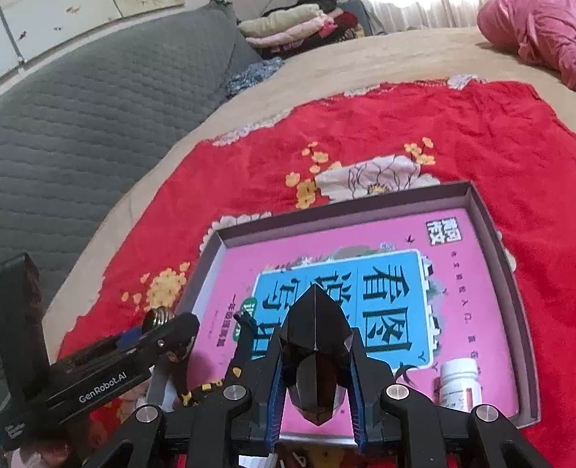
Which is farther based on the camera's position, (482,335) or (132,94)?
(132,94)

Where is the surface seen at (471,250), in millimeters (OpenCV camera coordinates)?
(160, 12, 221)

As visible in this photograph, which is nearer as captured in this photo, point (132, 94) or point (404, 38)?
point (132, 94)

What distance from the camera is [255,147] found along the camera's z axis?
587 mm

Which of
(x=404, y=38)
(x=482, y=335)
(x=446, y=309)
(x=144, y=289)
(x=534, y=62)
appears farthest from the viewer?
(x=404, y=38)

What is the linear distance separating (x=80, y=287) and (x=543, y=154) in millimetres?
845

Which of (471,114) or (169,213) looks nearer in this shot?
(471,114)

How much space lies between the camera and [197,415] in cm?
6.3

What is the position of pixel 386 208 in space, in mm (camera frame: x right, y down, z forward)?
(101, -27, 289)

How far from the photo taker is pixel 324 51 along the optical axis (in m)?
1.319

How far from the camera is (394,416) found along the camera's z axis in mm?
63

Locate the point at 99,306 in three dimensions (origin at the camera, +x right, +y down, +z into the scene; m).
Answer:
(-0.311, 0.108, 0.395)

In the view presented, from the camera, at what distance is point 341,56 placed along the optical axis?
3.574 ft

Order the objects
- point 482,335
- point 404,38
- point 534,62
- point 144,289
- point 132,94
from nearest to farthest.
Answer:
point 482,335
point 144,289
point 534,62
point 132,94
point 404,38

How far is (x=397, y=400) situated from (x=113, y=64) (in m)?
1.196

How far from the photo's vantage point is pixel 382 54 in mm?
930

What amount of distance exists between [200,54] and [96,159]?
807mm

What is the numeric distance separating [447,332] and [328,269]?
129 millimetres

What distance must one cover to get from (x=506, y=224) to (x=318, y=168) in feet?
0.887

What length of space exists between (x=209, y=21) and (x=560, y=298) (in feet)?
5.985

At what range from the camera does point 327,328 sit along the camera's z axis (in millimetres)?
96

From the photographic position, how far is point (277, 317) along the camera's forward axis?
0.858 ft

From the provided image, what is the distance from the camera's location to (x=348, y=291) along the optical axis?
0.249 m
